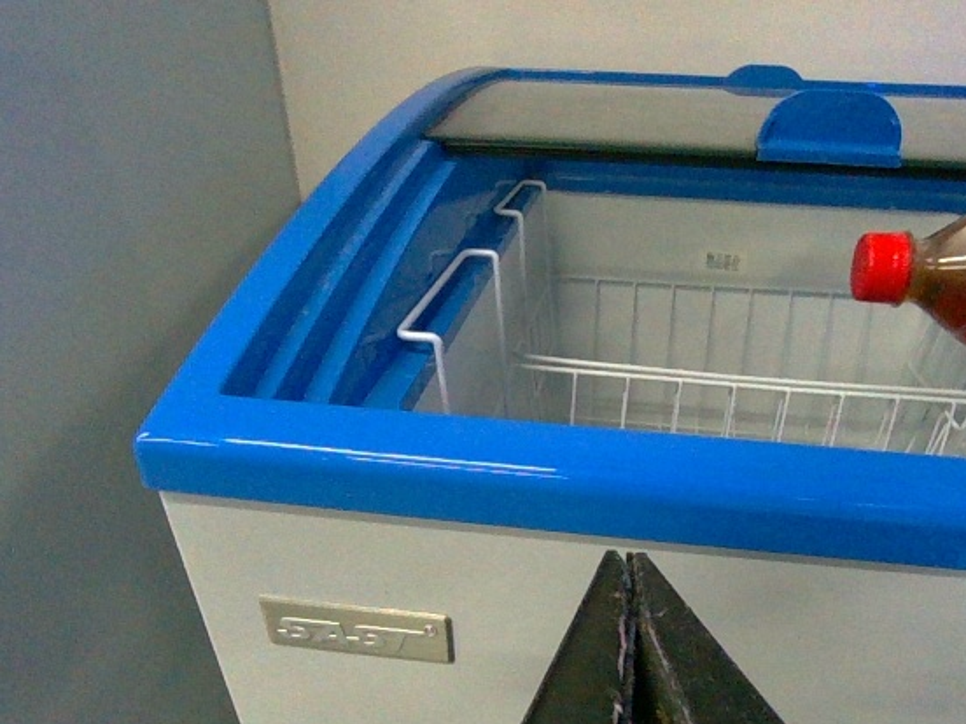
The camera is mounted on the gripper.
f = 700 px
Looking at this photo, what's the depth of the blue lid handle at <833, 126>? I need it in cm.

Around 39.2cm.

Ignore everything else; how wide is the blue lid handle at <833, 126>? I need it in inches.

Around 1.5in.

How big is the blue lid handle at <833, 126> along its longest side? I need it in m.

Around 0.075m.

